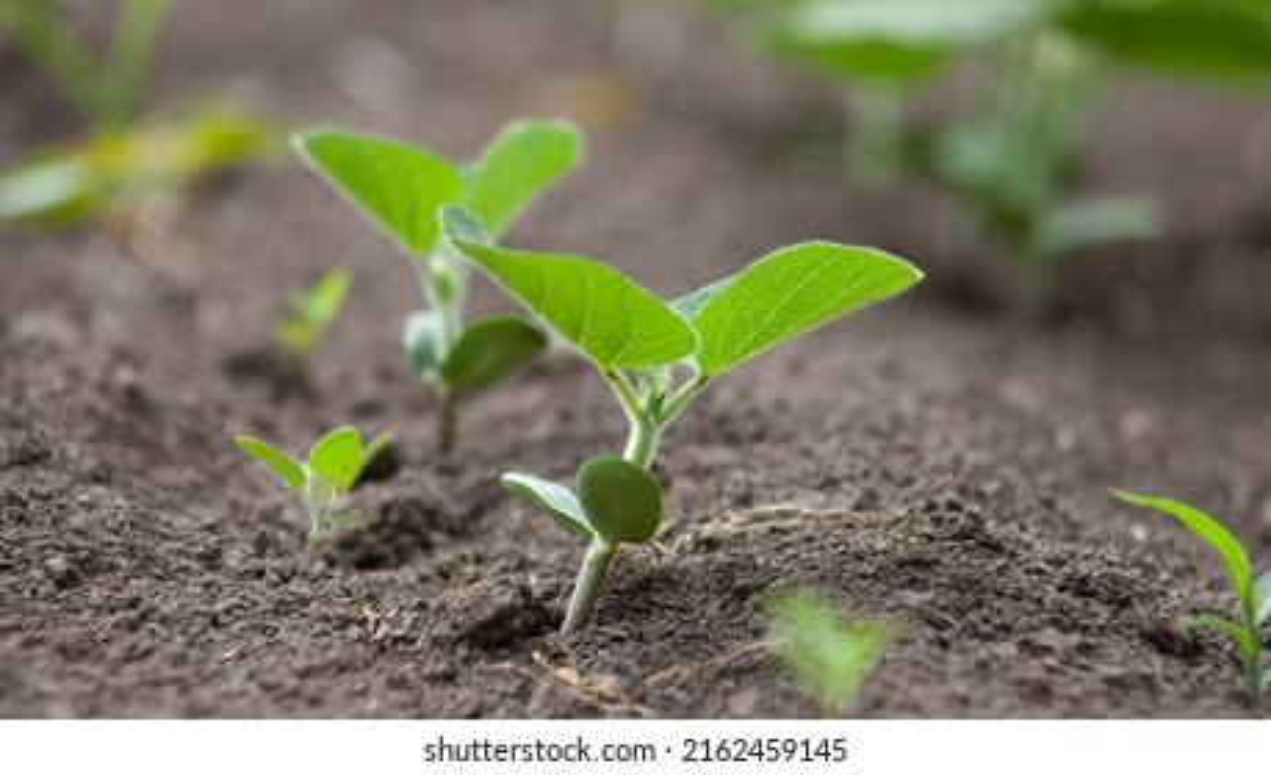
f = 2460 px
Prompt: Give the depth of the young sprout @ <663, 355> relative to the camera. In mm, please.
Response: 385 mm

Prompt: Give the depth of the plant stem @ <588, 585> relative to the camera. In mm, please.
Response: 405 mm

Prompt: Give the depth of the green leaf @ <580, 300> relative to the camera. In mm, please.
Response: 381 mm

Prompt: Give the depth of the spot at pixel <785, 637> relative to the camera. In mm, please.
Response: 391 mm

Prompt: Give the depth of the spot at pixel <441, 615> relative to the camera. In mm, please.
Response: 410 mm

